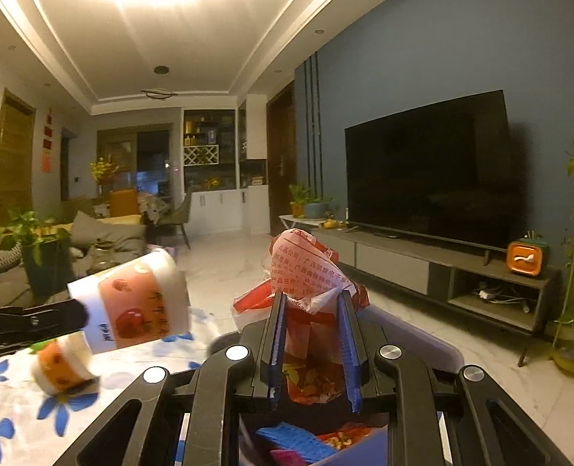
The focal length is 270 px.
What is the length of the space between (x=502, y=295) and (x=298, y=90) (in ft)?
10.719

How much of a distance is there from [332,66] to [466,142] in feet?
6.234

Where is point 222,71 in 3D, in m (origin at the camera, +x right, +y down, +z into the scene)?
(-1.027, -2.442, 3.598)

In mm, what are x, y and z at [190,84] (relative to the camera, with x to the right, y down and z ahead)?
(-1658, -2452, 3908)

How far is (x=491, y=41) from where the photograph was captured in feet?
3.136

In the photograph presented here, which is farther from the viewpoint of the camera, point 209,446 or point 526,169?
point 526,169

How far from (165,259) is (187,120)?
5191 mm

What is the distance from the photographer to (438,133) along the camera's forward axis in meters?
1.349

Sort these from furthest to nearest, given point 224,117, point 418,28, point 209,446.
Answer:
point 224,117 → point 418,28 → point 209,446

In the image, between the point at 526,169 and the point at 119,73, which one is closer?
the point at 526,169

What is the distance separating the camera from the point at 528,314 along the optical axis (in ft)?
2.691

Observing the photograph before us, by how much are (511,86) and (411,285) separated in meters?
1.287

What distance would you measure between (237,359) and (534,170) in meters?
1.560

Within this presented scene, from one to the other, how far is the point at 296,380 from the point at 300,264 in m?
0.054

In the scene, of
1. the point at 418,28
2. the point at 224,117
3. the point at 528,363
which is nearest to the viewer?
the point at 528,363

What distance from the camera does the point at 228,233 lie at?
4.760 meters

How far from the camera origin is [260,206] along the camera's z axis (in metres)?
4.628

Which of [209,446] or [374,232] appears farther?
[374,232]

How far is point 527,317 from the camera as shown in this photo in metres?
0.807

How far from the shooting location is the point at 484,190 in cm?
113.8

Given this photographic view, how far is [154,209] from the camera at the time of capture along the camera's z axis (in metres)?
3.244

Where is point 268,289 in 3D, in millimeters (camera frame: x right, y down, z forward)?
(-9, 28, 134)

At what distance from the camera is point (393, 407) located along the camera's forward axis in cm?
6.3
